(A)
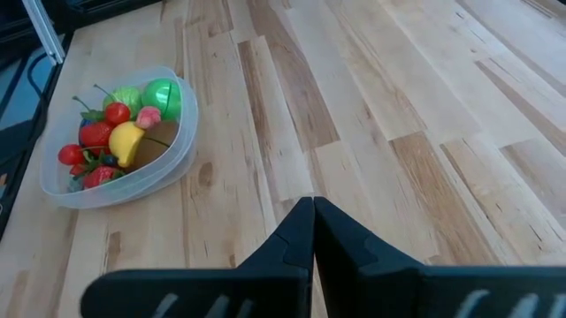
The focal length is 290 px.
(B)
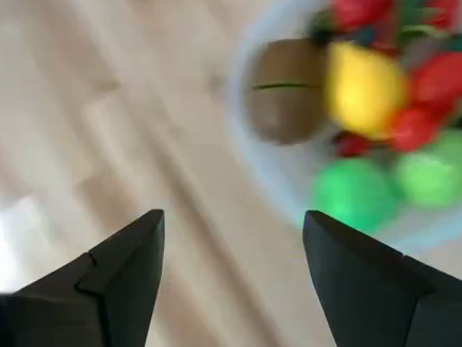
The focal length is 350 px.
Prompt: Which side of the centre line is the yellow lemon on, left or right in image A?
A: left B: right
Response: A

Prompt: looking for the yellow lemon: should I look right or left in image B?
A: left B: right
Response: B

